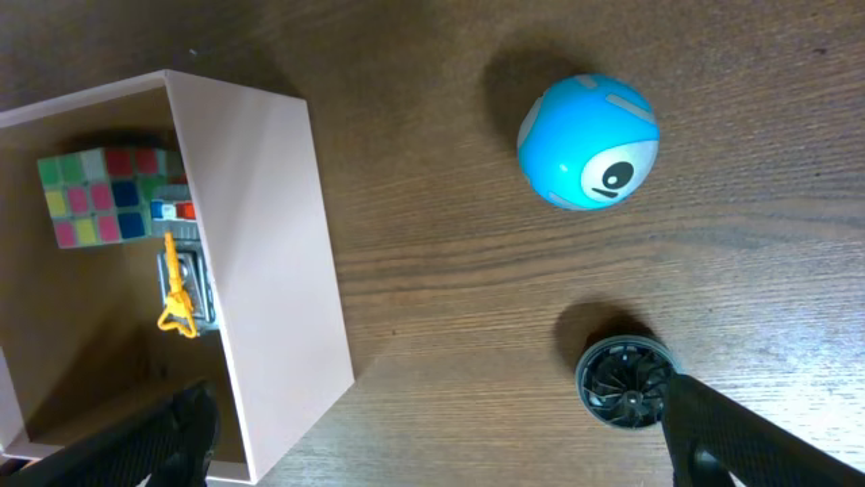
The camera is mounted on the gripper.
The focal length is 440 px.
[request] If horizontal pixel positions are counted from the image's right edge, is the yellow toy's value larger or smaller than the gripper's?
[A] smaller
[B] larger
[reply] B
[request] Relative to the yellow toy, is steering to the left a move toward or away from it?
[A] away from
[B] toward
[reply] B
